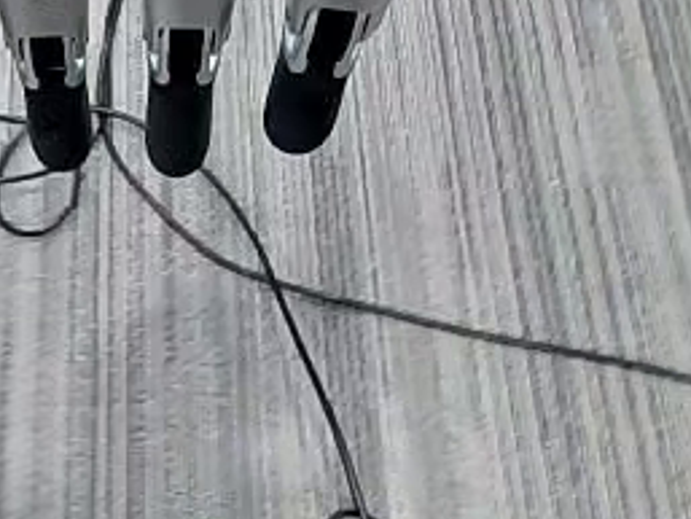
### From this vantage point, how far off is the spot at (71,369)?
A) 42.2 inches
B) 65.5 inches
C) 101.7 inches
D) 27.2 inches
D

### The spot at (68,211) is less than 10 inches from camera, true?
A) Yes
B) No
B

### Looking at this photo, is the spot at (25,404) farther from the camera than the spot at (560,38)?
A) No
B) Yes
A

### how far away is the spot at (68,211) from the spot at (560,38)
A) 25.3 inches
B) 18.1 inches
B

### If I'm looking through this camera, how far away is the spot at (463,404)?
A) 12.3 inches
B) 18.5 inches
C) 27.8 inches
C

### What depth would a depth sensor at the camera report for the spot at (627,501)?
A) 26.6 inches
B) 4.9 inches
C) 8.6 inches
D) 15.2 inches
A

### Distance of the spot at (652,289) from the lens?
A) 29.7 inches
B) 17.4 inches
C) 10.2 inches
A

